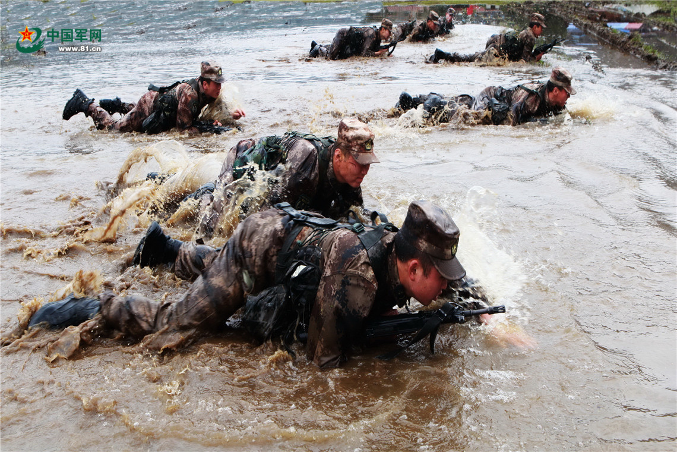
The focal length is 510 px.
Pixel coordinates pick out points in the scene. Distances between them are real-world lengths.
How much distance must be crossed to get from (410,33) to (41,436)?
19.0 metres

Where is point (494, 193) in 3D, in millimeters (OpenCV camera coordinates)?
(1773, -367, 5801)

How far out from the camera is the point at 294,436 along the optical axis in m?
2.50

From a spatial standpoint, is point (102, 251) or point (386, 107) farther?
point (386, 107)

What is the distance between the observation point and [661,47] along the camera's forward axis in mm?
15367

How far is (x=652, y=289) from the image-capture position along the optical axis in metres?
3.88

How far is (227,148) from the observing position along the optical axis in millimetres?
7391

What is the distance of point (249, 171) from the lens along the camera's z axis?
174 inches

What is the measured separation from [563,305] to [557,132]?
17.5 feet

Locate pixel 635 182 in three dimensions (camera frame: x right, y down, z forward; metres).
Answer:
(3.53, -0.52, 6.09)

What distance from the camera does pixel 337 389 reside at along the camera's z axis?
9.24ft

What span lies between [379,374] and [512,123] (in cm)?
667

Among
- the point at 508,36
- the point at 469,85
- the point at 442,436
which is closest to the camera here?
the point at 442,436

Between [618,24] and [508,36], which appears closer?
[508,36]

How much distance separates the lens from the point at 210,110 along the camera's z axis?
8500 mm

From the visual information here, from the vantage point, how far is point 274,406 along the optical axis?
269cm

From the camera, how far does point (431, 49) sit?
686 inches

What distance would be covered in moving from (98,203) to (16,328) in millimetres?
2653

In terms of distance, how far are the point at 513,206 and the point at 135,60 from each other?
13623mm

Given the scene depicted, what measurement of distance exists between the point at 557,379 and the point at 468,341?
56 centimetres

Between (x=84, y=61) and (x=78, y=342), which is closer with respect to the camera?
(x=78, y=342)

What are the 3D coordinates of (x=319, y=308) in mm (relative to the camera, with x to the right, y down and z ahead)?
(-102, 452, 2795)

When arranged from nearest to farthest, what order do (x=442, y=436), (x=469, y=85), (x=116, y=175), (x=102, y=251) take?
(x=442, y=436) → (x=102, y=251) → (x=116, y=175) → (x=469, y=85)
